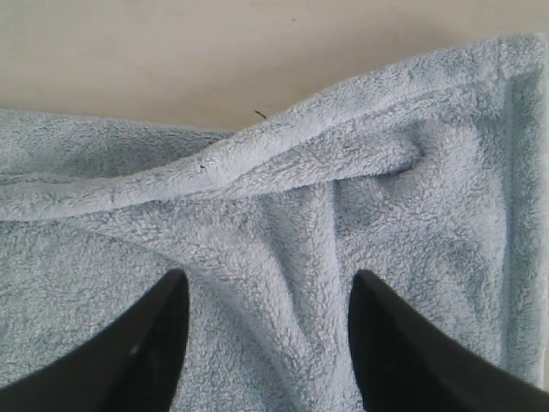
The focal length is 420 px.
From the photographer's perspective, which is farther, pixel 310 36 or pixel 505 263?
pixel 310 36

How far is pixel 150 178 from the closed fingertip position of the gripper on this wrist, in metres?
0.11

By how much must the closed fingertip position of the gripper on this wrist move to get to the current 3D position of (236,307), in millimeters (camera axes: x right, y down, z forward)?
(-19, 31, 104)

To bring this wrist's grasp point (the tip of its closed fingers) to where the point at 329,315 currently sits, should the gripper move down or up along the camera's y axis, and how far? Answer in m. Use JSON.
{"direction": "down", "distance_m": 0.032}

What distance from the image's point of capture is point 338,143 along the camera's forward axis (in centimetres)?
23.0

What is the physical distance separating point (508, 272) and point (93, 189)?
0.702ft

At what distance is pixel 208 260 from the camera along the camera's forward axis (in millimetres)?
228

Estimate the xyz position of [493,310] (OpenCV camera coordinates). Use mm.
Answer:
(110, 61, 214)

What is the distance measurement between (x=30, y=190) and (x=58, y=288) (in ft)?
0.19

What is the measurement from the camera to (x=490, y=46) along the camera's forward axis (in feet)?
0.75

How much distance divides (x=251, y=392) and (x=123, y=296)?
0.09 m

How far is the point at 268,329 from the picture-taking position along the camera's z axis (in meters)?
0.22

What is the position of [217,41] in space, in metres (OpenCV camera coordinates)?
(-0.032, -0.085, 0.245)

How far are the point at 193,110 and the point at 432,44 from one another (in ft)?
0.45

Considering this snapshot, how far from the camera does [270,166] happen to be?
229mm

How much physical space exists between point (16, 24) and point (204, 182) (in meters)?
0.16

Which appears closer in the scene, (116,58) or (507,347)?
(507,347)

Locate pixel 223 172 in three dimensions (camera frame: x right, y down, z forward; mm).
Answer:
(-25, -9, 214)

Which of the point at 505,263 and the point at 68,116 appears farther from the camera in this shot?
the point at 68,116

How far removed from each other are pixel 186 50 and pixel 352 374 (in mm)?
198

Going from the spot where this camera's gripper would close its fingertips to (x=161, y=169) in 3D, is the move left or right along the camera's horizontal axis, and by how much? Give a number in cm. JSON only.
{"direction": "left", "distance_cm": 5.4}

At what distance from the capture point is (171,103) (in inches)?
9.55

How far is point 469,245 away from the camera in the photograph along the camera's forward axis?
0.21 meters

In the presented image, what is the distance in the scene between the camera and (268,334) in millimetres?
216

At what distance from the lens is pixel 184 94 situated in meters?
0.24
